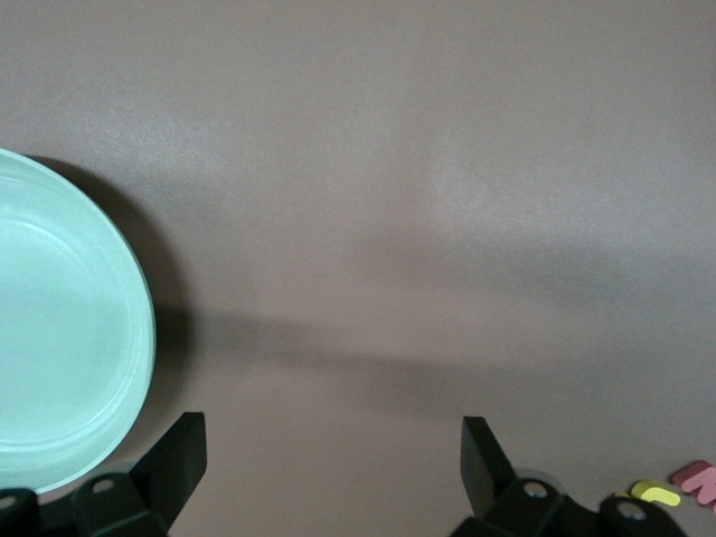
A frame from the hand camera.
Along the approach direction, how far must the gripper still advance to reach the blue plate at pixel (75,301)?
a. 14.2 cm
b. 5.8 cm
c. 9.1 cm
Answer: c
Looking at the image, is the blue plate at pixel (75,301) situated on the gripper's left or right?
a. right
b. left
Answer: b
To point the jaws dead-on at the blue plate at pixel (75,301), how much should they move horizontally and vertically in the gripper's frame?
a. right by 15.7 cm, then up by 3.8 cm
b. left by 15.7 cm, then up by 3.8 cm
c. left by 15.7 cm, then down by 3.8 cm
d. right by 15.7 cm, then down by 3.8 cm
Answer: b
